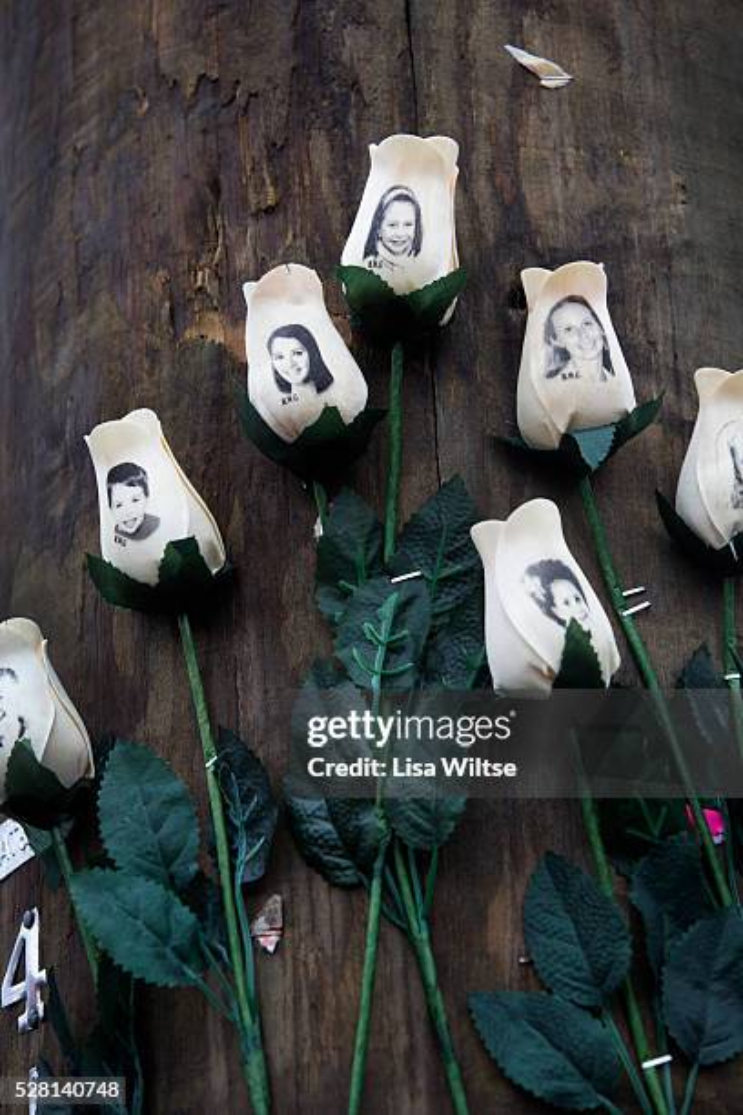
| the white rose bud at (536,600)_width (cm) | 3.4 |
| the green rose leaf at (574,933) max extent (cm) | 5.0 |
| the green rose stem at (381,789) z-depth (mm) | 832 |
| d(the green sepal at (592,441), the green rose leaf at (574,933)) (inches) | 6.6 |
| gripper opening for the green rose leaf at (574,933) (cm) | 3.1 |
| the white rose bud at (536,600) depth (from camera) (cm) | 82.4 |
